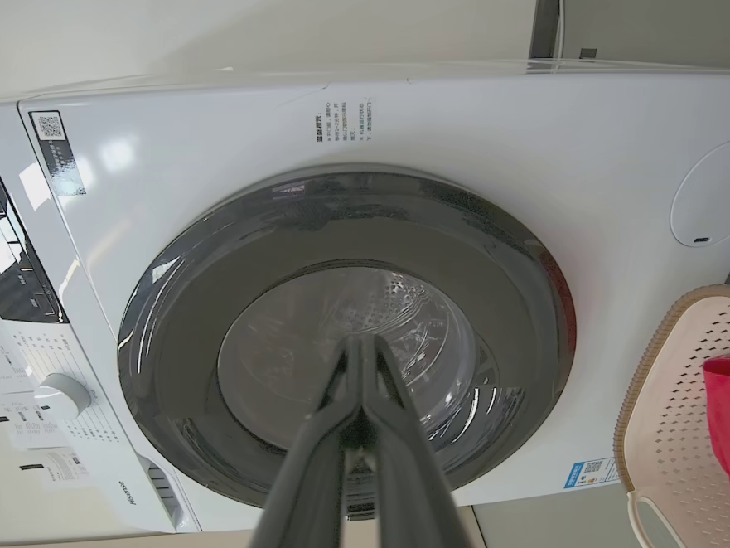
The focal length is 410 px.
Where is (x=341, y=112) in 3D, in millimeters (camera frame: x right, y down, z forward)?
(-17, -120, 302)

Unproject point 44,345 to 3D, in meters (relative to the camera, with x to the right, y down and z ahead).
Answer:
(-0.308, 0.069, 0.377)

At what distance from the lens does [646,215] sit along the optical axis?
365 mm

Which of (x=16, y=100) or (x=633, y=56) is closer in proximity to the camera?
(x=16, y=100)

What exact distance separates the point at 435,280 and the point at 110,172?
27.7 cm

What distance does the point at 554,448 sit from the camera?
53.9cm

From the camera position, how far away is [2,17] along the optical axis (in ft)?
1.806

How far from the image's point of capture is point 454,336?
439mm

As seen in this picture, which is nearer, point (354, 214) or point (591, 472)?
point (354, 214)

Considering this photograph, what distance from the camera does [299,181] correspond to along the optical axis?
0.980ft

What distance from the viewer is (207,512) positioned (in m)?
0.517

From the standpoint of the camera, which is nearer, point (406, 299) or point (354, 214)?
point (354, 214)

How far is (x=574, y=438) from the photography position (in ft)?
1.750

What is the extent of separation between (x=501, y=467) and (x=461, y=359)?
20.2 centimetres

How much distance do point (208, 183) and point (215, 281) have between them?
0.265 feet

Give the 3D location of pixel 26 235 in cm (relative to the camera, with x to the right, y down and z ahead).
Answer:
(-28.3, -3.3, 32.8)

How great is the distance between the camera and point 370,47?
61.1cm

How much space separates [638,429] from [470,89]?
38.1 centimetres

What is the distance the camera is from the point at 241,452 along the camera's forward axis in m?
0.448

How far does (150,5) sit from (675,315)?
0.743 metres

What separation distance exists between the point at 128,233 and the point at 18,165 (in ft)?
0.305
